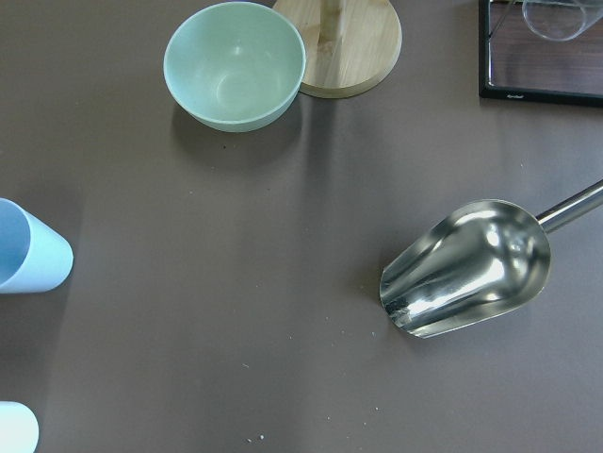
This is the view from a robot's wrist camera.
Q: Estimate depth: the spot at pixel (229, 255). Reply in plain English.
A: 41.9 cm or so.
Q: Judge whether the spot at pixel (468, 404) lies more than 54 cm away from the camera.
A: No
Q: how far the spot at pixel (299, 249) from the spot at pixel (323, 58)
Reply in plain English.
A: Roughly 20.8 cm.
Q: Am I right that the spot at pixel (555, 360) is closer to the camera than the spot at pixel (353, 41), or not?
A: Yes
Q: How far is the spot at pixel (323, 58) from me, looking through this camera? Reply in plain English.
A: The depth is 46.4 cm.
